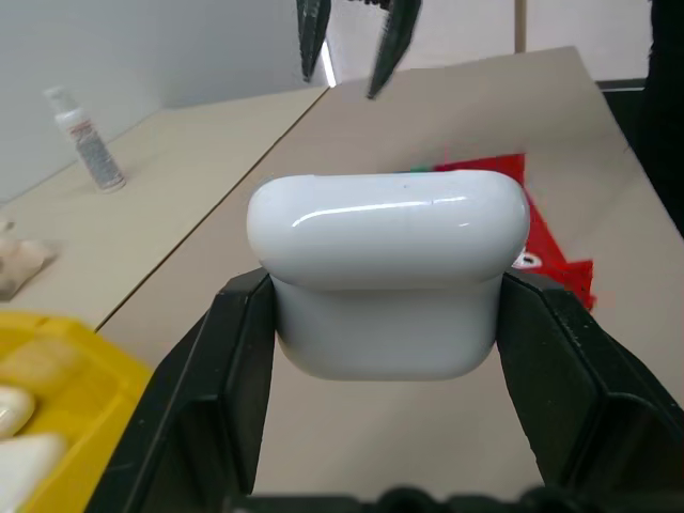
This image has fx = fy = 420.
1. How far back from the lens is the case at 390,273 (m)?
0.077 m
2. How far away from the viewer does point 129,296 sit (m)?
0.331 m
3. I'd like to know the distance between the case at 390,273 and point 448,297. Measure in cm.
1.5 cm
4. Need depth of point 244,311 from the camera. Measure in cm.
7.8 cm
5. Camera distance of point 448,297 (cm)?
8.4 cm
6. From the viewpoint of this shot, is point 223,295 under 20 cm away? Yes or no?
Yes
